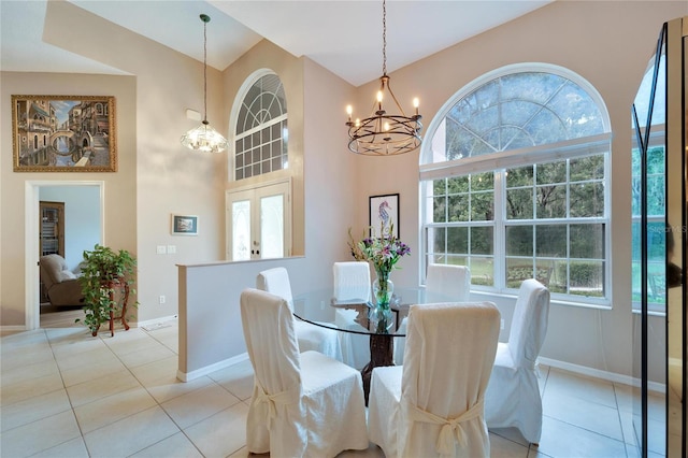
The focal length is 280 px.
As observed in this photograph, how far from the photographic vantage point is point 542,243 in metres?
2.87

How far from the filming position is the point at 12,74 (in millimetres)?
3814

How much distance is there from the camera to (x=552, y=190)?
9.28 ft

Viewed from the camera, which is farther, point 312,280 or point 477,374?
point 312,280

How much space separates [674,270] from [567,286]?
1.84m

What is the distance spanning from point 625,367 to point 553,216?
1398 mm

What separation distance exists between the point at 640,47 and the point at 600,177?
1.07 metres

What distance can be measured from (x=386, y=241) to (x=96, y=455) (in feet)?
7.36

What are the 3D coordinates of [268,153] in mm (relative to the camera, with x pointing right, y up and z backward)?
(-1192, 1192, -4398)

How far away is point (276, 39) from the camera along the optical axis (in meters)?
3.33

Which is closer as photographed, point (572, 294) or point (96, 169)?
point (572, 294)

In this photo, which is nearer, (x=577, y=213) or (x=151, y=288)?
(x=577, y=213)

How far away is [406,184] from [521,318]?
2.37m

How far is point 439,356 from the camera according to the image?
1.22 meters

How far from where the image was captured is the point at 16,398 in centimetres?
222

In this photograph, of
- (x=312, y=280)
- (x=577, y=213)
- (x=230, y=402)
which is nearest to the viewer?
(x=230, y=402)

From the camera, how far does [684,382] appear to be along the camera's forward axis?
1074mm

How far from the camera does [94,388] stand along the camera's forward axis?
238cm

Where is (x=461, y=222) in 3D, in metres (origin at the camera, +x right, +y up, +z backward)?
(1.44, 0.09, -3.42)

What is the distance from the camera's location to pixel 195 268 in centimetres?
258

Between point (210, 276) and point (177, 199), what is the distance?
2.47 meters

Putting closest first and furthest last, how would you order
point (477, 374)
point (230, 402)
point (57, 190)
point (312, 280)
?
point (477, 374) → point (230, 402) → point (312, 280) → point (57, 190)

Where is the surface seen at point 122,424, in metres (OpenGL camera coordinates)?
(-1.53, -1.34, -1.92)
